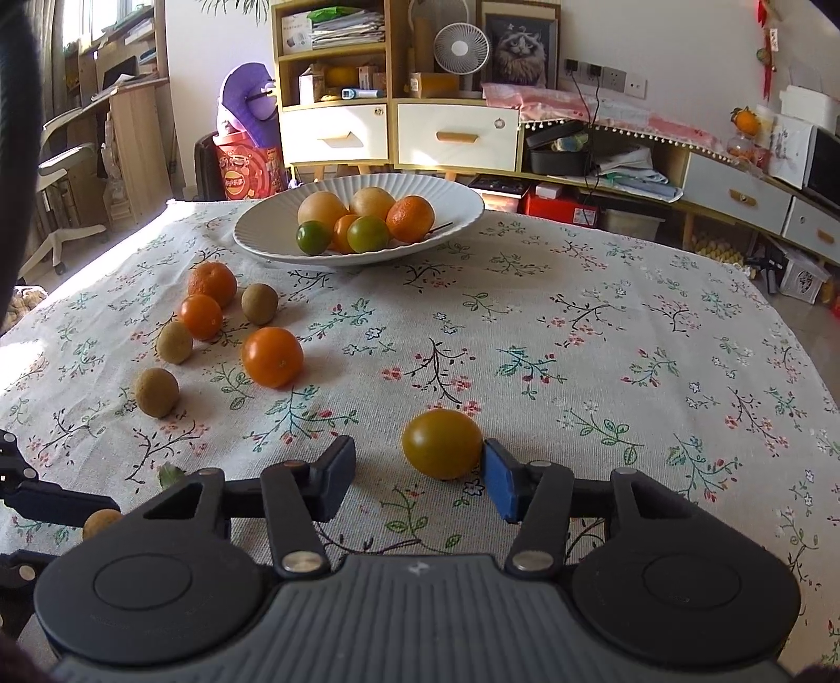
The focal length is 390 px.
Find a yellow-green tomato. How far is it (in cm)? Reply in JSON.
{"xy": [442, 444], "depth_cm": 14.3}
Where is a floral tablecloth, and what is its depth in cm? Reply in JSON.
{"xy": [603, 342], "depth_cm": 22.5}
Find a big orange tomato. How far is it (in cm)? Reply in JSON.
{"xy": [273, 356], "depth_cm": 18.5}
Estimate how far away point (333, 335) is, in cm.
22.2
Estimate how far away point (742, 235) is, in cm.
102.7
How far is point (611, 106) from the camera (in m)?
0.875
